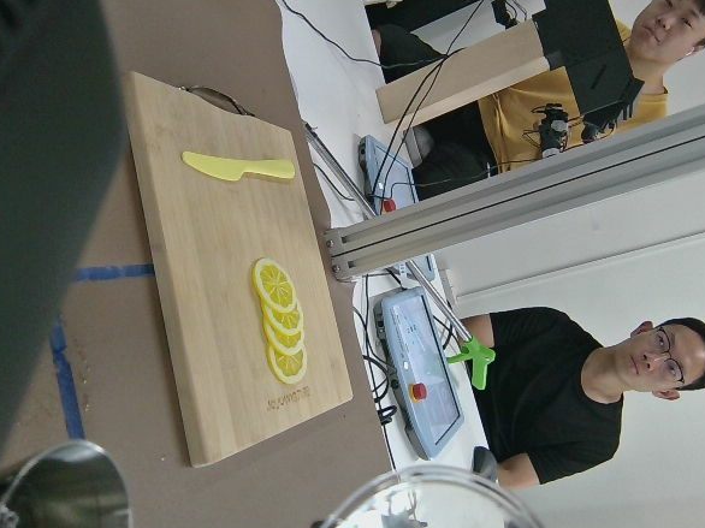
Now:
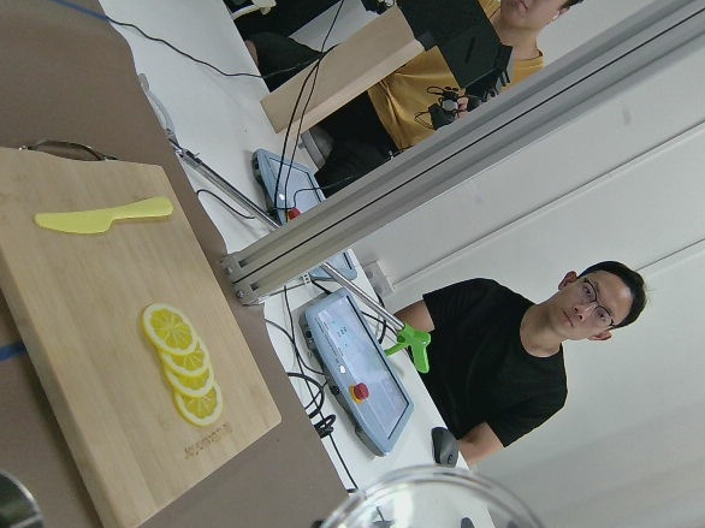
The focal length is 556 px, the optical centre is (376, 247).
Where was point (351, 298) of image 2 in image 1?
[426, 299]
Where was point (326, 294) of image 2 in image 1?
[401, 289]
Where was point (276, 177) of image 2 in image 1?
[379, 166]
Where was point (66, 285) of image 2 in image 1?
[197, 222]
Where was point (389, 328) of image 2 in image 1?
[453, 337]
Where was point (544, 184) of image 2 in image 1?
[635, 229]
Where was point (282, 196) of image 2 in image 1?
[381, 185]
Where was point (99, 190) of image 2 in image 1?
[237, 142]
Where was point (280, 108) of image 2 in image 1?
[394, 100]
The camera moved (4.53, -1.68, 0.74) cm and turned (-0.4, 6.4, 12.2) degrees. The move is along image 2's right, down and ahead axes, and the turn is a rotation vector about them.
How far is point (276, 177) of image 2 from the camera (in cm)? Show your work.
Match in image 1: (379, 166)
Lens distortion: small
With the camera's turn undone = (379, 166) rotated by (0.4, -6.4, -12.2) degrees = (299, 169)
Disparity in x = 299 - 276 = 23 px
Pixels from centre = 299 - 376 = -77 px
Depth = (focal length · move right - pixels from centre · move ahead) / disparity = (556 · 4.53 - (-77) · 0.74) / 23 = (2518.68 - (-56.98)) / 23 = 2575.66 / 23 = 112.0 cm
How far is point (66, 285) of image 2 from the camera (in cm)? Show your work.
Match in image 1: (197, 222)
Lens distortion: small
With the camera's turn undone = (197, 222) rotated by (0.4, -6.4, -12.2) degrees = (124, 264)
Disparity in x = 124 - 66 = 58 px
Pixels from centre = 124 - 376 = -252 px
Depth = (focal length · move right - pixels from centre · move ahead) / disparity = (556 · 4.53 - (-252) · 0.74) / 58 = (2518.68 - (-186.48)) / 58 = 2705.16 / 58 = 46.6 cm
